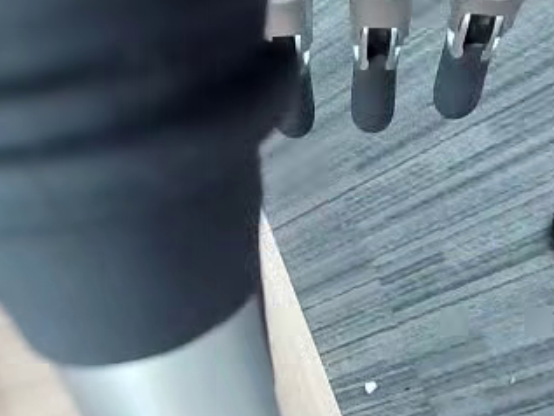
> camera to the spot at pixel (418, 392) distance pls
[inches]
Maybe 24.3 in.
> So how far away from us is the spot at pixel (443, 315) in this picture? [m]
Somewhere near 0.605 m.
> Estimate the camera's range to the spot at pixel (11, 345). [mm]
The camera is 740 mm from the spot at pixel (11, 345).
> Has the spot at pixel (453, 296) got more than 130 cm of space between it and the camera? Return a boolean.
False
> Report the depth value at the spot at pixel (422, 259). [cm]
Depth: 61.9 cm.
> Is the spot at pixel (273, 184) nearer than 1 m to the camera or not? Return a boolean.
True
